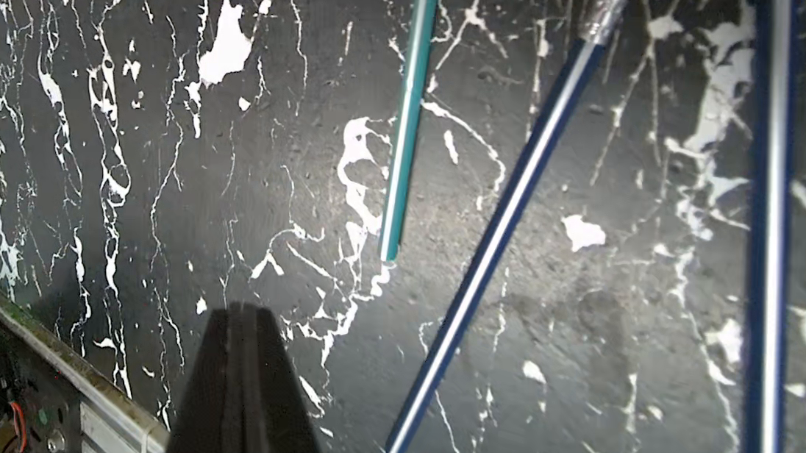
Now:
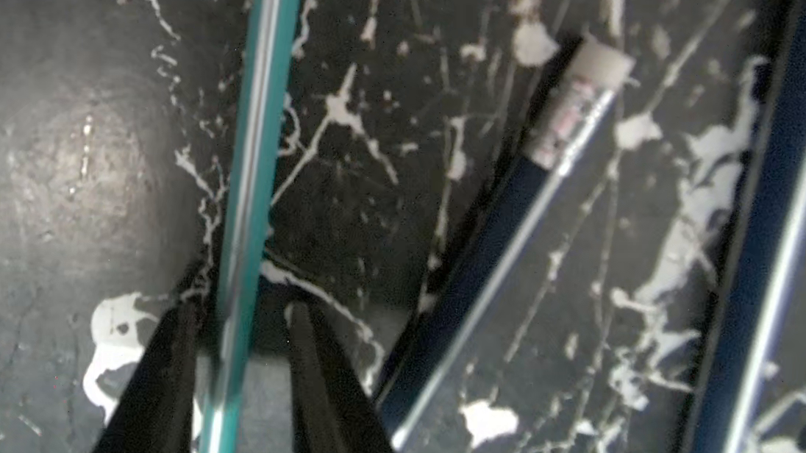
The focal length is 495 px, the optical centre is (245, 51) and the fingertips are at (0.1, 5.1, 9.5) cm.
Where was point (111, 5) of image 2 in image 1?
out of view
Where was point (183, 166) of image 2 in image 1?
[392, 47]
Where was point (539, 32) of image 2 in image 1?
out of view
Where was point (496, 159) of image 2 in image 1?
[567, 44]
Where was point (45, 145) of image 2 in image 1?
[330, 35]
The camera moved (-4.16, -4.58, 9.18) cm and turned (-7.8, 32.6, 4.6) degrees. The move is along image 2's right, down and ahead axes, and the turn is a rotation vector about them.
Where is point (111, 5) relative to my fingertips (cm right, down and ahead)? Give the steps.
In image 1: out of view, so can't triangulate
Estimated depth ≈ 8.1 cm
Right of the camera = (x − centre x) × depth / focal length = (111 − 245) × 8.1 / 495 = -2.2 cm
Down from the camera = (y − centre y) × depth / focal length = (5 − 51) × 8.1 / 495 = -0.8 cm
From the fingertips = (right, down, depth) − fingertips = (-2.2, -0.8, 8.1) − (0.1, 5.1, 9.5) = (-2.3, -5.9, -1.4) cm
Between the fingers? no
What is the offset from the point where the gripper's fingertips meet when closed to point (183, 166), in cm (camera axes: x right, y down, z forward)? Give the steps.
In image 1: (392, 47)
Lens distortion: small
Without the rotation = (392, 47) rotated by (7.8, -32.6, -4.6) degrees = (99, -23)
Parallax in y = -23 − 166 = -189 px
Pixels from centre = -23 − 51 = -74 px
Depth = (focal length × move down − pixels from centre × move ahead) / parallax = (495 × (-4.58) − (-74) × 9.18) / (-189) = (-2267.1 − (-679.32)) / (-189) = -1587.78 / (-189) = 8.4 cm
Right of the camera ≈ -1.0 cm
Down from the camera ≈ 1.8 cm
From the fingertips = (right, down, depth) − fingertips = (-1.0, 1.8, 8.4) − (0.1, 5.1, 9.5) = (-1.1, -3.3, -1.1) cm
Between the fingers? no
